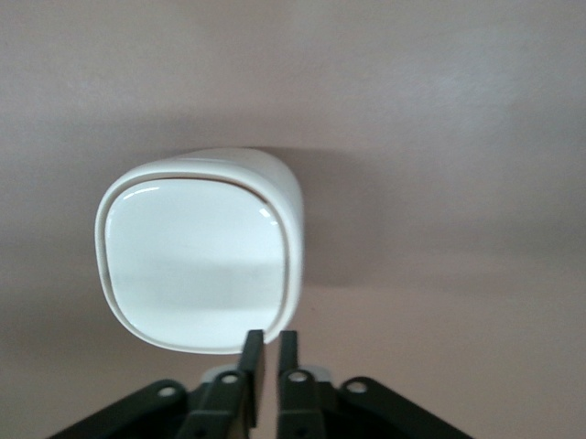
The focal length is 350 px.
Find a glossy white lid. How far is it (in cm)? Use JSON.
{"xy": [200, 230], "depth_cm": 21.6}
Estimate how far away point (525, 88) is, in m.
0.306
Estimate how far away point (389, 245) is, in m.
0.358
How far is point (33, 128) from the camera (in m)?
0.345
